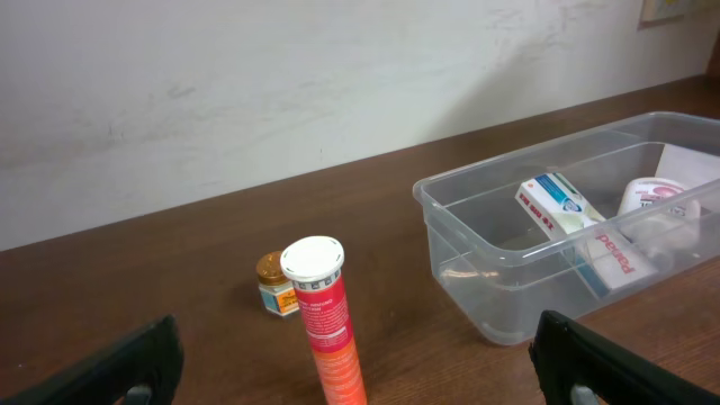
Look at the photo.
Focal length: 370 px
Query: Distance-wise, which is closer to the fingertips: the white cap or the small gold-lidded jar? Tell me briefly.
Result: The answer is the white cap.
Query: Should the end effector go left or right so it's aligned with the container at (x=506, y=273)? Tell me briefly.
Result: The answer is right.
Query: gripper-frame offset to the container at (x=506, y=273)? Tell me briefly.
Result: Shift 98 mm right, 78 mm down and 128 mm forward.
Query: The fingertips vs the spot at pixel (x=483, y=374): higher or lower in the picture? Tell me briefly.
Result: In the picture, the fingertips appear higher than the spot at pixel (x=483, y=374).
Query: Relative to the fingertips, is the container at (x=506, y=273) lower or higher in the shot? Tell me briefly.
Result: The container at (x=506, y=273) is higher in the shot.
